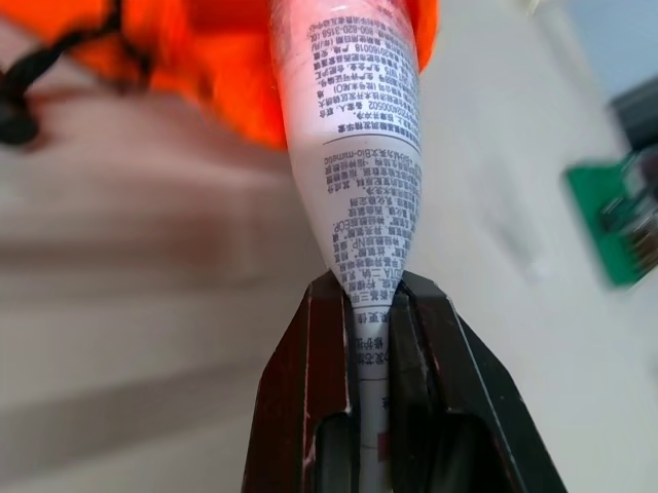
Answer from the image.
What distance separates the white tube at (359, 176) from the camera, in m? Around 0.08 m.
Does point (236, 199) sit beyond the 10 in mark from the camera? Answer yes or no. no
